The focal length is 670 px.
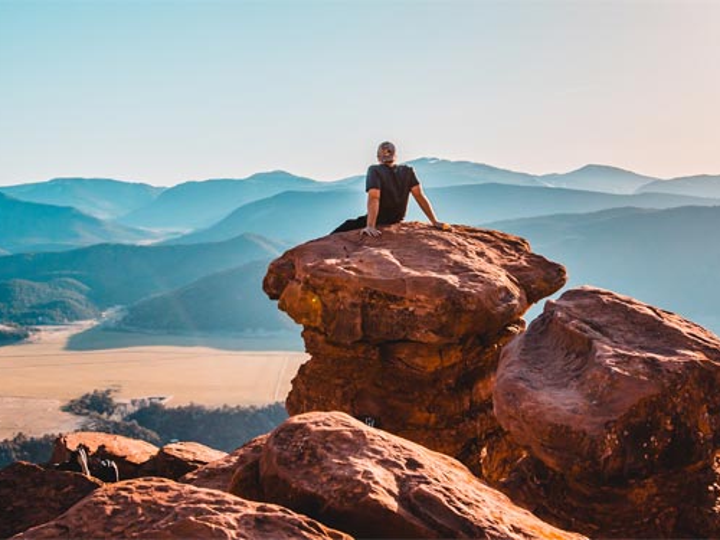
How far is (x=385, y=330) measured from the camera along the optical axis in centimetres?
1028

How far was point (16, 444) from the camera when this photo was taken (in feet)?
191

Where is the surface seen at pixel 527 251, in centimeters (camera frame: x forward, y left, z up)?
(1229, -311, 35)

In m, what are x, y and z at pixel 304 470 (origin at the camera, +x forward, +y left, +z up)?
(5.27, 0.43, -1.56)

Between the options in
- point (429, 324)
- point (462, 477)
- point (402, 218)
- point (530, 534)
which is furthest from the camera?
point (402, 218)

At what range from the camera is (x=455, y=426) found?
10.5 metres

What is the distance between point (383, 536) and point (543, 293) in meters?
7.06

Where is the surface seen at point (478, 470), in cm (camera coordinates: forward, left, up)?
(1052, -188, -316)

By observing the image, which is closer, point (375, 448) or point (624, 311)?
point (375, 448)

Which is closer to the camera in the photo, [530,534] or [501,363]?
[530,534]

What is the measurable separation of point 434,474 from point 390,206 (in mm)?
6963

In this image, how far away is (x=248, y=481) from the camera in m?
5.71

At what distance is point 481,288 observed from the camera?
32.5ft

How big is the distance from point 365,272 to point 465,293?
1608mm

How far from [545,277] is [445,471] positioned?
20.0ft

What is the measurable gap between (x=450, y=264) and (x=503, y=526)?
5.83m

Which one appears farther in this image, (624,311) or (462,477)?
(624,311)

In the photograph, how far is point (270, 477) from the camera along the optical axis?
5.37 m

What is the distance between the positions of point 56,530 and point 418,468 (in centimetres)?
263

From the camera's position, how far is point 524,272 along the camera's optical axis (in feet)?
36.7

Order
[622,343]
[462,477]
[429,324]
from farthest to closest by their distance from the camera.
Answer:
[429,324], [622,343], [462,477]

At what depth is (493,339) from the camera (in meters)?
10.7

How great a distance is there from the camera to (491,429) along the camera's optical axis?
10886 mm
